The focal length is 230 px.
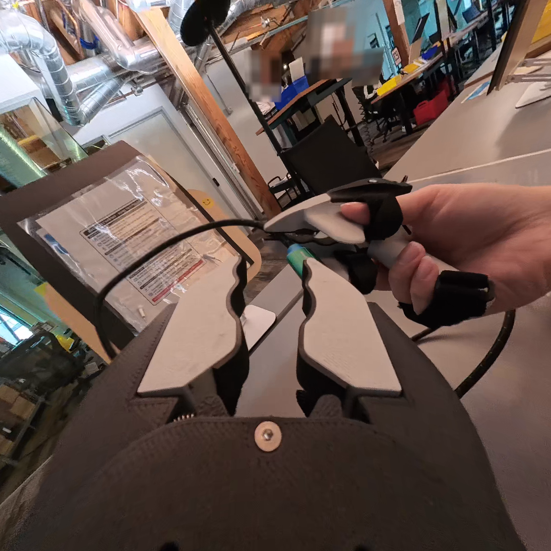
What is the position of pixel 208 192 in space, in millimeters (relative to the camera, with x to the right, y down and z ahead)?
(-1184, -1463, 4085)

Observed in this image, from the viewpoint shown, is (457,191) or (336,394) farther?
(457,191)

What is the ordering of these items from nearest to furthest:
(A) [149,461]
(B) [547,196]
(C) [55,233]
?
(A) [149,461], (B) [547,196], (C) [55,233]

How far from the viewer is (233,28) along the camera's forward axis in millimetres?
3953

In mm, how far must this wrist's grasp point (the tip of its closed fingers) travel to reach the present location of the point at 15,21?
3048

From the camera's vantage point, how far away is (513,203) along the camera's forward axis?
133 millimetres

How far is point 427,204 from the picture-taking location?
0.507 ft

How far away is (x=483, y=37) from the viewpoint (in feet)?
13.035

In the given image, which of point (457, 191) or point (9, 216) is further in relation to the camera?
point (9, 216)

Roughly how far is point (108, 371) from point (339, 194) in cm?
17.3

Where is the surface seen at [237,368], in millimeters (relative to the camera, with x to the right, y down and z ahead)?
(-12, 29, 72)

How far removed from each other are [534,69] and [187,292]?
1.363 m

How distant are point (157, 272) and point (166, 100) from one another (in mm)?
4390

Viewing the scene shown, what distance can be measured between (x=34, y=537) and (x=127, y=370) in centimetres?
3.3

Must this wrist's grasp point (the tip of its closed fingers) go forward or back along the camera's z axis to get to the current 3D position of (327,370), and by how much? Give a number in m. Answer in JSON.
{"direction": "back", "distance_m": 0.077}

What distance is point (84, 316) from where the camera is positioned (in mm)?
386

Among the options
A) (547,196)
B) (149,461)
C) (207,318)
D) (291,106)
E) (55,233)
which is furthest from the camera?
(291,106)

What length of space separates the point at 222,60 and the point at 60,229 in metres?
6.044

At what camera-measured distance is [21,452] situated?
262.1cm

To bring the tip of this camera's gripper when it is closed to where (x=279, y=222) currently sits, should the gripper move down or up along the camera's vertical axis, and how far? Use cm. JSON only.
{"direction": "up", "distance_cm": 3.1}

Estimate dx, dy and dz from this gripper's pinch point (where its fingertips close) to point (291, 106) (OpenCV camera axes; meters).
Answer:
(0.151, -1.557, 2.003)

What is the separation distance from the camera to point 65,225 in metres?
0.393

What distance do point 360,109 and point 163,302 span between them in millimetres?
5667

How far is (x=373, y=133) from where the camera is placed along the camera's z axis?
478.3 cm

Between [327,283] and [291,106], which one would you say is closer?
[327,283]

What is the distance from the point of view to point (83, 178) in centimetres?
45.6

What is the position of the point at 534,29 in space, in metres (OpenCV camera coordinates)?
(0.873, -0.829, 0.779)
